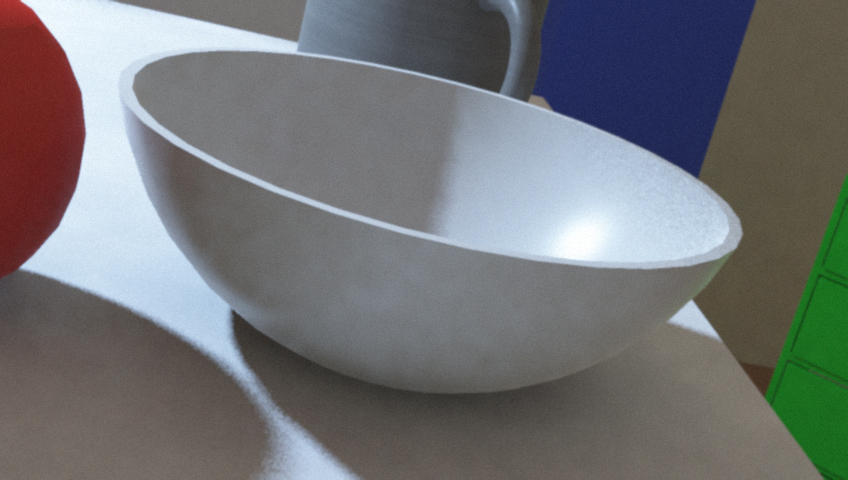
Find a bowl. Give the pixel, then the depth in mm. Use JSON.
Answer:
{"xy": [424, 182], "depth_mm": 350}

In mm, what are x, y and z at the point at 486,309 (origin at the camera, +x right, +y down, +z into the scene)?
(11, 13, 232)

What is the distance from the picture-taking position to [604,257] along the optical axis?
32.3 centimetres

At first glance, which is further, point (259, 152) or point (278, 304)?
point (259, 152)

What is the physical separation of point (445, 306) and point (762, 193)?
2756mm

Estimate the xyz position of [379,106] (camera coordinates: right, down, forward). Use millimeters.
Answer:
(-12, -37, 351)

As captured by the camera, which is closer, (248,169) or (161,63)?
(161,63)

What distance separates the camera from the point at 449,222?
0.345 metres

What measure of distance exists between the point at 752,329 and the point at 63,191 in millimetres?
2883

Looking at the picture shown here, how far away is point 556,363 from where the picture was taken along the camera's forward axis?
0.253 metres

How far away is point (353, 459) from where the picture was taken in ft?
0.790

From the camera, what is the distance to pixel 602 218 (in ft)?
1.087

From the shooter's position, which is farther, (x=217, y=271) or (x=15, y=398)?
(x=217, y=271)

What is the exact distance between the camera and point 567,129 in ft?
1.133

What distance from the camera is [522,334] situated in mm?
239

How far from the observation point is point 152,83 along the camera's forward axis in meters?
0.293

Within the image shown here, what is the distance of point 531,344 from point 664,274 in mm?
29

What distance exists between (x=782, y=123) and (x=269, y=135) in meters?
2.636
